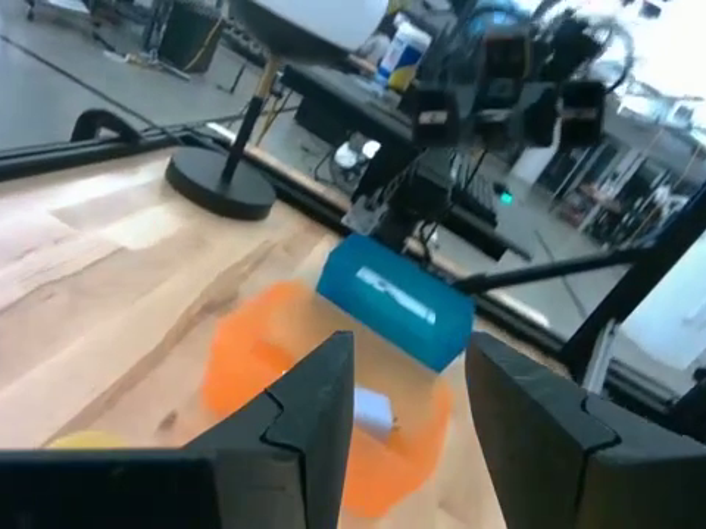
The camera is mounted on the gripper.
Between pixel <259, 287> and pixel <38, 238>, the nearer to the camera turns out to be pixel <38, 238>.
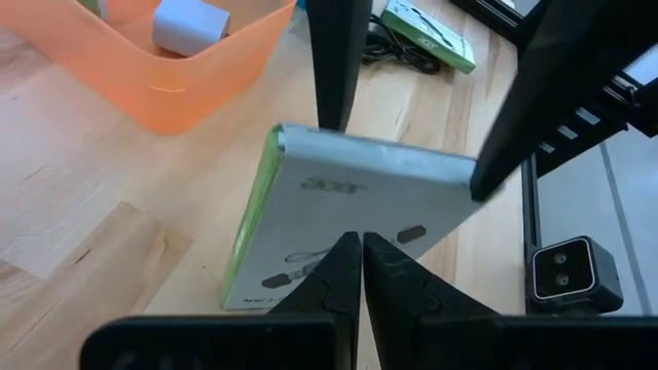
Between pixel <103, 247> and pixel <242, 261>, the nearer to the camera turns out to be pixel <242, 261>.
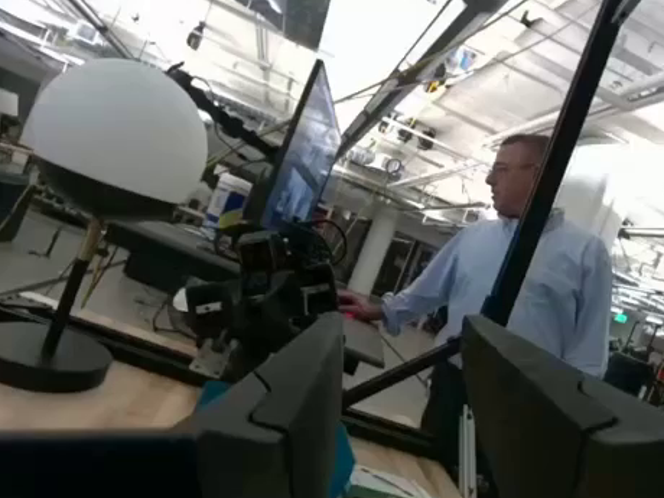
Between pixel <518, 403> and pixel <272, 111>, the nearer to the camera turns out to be pixel <518, 403>.
